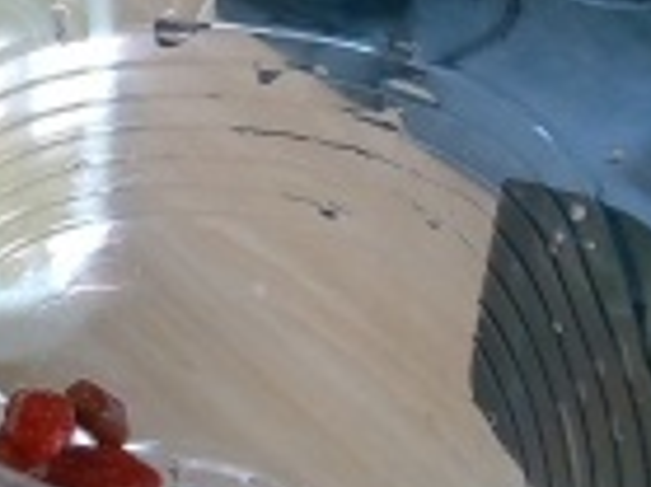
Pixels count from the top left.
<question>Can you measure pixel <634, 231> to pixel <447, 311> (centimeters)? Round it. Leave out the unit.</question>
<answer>4</answer>
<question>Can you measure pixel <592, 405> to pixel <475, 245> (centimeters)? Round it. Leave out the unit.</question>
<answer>4</answer>
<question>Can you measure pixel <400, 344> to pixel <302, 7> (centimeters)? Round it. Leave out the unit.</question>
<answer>5</answer>
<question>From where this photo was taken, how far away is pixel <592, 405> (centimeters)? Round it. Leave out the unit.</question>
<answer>12</answer>
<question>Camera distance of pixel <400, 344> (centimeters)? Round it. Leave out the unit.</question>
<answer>16</answer>
